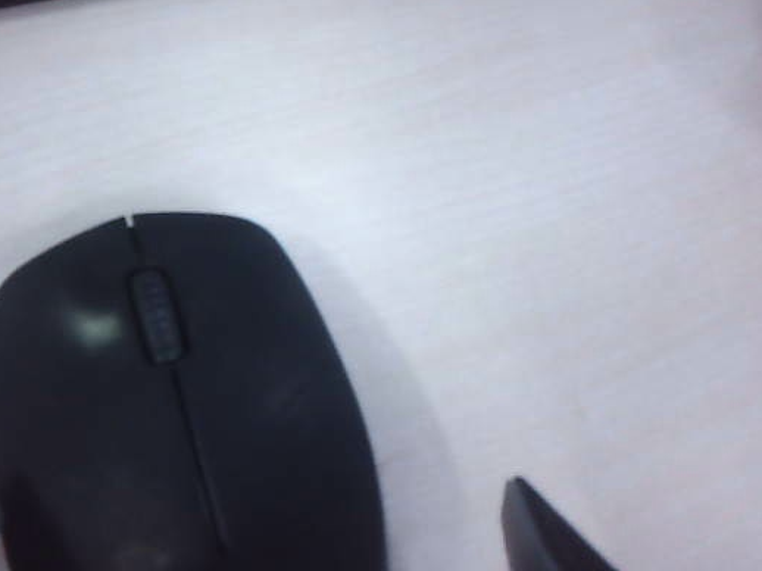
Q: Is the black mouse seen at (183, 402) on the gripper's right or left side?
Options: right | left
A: left
